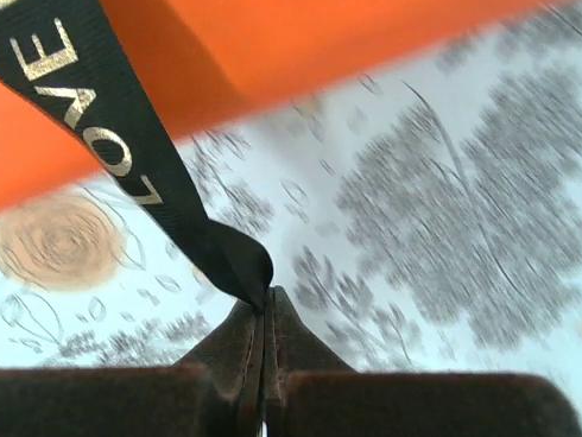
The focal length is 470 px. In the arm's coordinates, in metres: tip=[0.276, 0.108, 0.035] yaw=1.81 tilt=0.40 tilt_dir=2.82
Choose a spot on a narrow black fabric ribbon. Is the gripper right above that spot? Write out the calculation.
Narrow black fabric ribbon: pixel (30, 10)
Going straight down, the gripper lands at: (250, 247)
Gap right in the picture ≈ -0.046 m
Gap up in the picture ≈ 0.085 m
Picture right, in the arm's axes = (cos(yaw), sin(yaw)) = (cos(1.81), sin(1.81)) = (-0.237, 0.972)
Picture up, in the arm's axes = (-sin(yaw), cos(yaw)) = (-0.972, -0.237)
Move = gap right × picture right + gap up × picture up = -0.046 × (-0.237, 0.972) + 0.085 × (-0.972, -0.237) = (-0.072, -0.065) m
Target = tip + move = (0.276, 0.108) + (-0.072, -0.065) = (0.204, 0.043) m
Length of the move = √((-0.072)² + (-0.065)²) = 0.097 m
Lined up (within 0.02 m)? 0.097 ≥ 0.02, so no
